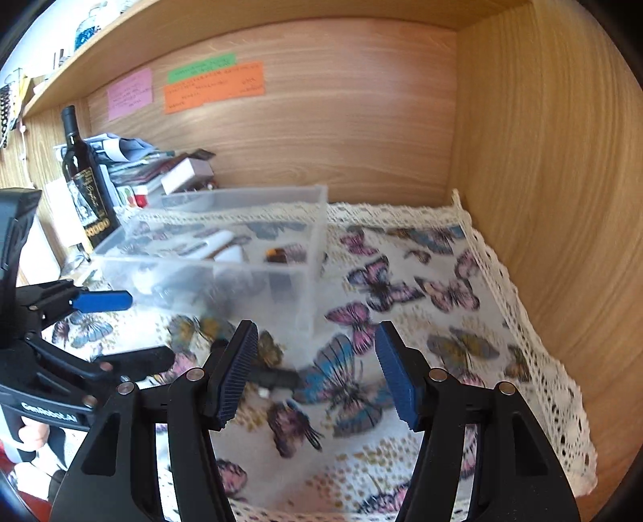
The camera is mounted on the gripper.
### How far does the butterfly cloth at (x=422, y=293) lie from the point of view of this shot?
approx. 239 mm

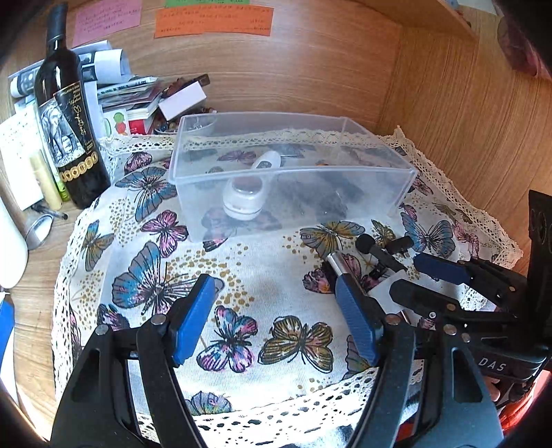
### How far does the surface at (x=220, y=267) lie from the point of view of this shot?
approx. 170 mm

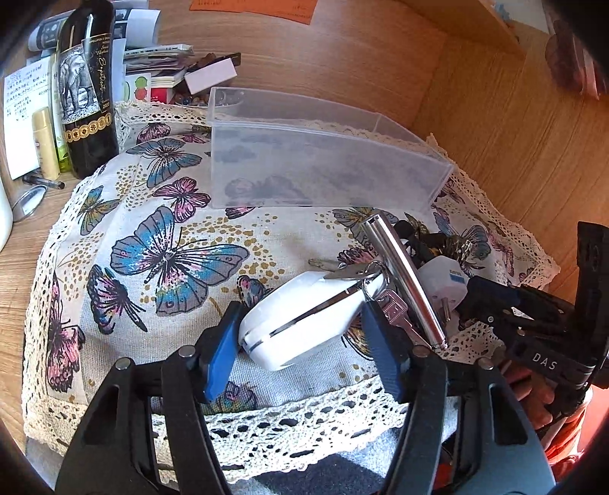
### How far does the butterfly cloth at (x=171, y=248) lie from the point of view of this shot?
approx. 140 mm

